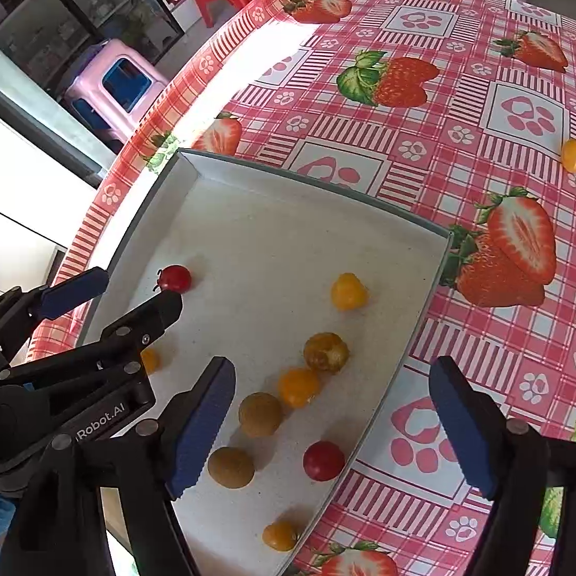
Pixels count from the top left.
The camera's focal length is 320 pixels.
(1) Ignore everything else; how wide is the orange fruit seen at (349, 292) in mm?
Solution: 19 mm, roughly.
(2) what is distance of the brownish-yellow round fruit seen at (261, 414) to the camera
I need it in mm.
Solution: About 157 mm from the camera.
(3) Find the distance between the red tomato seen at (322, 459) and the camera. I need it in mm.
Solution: The red tomato seen at (322, 459) sits about 148 mm away.
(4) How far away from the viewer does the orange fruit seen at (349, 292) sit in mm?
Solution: Estimated at 172 mm.
